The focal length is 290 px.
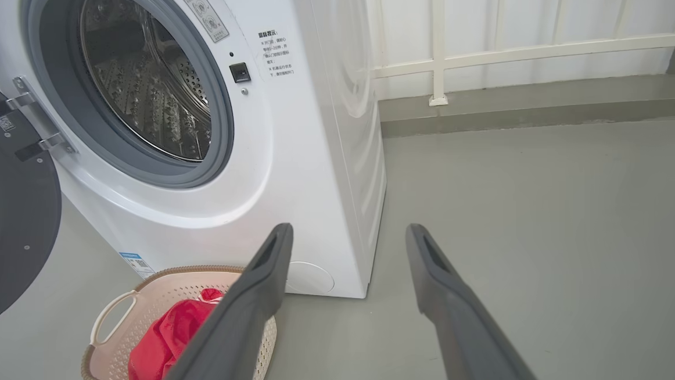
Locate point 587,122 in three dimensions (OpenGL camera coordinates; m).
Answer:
(0.812, 0.217, -0.870)

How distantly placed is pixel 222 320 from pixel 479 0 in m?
1.10

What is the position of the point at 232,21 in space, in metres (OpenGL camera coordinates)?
(-0.111, 0.179, -0.294)

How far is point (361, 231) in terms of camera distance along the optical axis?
489 millimetres

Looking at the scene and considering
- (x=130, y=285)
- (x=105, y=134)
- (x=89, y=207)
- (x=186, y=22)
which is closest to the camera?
(x=186, y=22)

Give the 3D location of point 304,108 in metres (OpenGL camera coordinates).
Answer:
(-0.036, 0.092, -0.318)

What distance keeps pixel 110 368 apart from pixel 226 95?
0.48 m

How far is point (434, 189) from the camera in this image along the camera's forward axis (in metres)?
0.76

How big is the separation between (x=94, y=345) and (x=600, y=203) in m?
1.02

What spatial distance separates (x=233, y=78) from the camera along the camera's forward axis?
13.06 inches

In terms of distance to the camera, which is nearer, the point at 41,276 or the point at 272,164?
the point at 272,164

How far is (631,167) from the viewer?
2.208 feet

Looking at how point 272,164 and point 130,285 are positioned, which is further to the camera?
point 130,285

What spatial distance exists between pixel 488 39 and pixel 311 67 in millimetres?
876

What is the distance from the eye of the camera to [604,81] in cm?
92.9

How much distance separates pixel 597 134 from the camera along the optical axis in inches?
32.39

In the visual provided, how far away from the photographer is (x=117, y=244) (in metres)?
0.61

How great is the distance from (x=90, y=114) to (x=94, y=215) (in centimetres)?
22.3

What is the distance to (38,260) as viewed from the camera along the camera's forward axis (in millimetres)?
445

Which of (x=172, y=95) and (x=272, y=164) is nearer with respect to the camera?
(x=272, y=164)

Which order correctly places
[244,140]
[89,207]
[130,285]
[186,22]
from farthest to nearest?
1. [130,285]
2. [89,207]
3. [244,140]
4. [186,22]

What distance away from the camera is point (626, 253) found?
493 millimetres

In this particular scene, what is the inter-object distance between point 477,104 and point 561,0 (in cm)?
36.9
